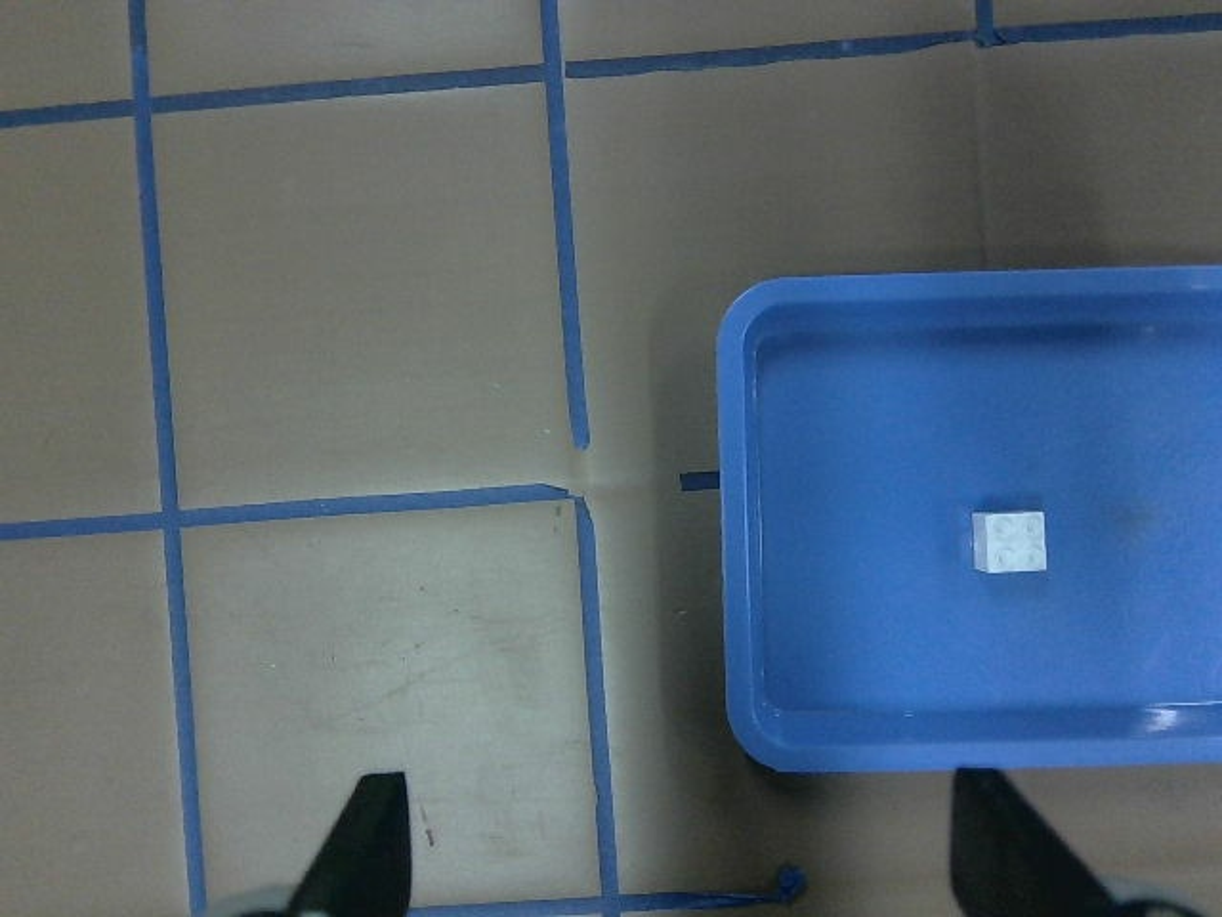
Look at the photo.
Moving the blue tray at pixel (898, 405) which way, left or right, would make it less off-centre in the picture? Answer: left
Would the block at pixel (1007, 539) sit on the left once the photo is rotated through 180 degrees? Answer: yes
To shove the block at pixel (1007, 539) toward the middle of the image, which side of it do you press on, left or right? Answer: right
